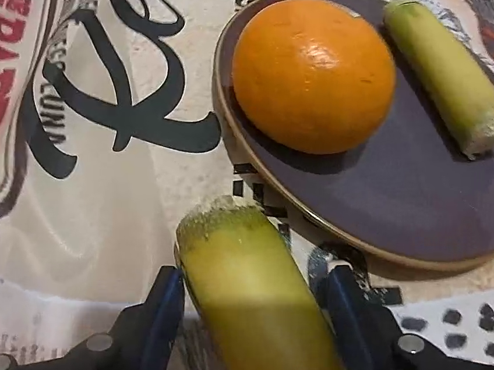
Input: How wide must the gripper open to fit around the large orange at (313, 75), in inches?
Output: 2.5 in
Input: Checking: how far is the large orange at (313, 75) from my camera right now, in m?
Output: 0.118 m
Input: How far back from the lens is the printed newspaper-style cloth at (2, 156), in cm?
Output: 12.8 cm
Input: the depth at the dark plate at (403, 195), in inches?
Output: 6.1 in
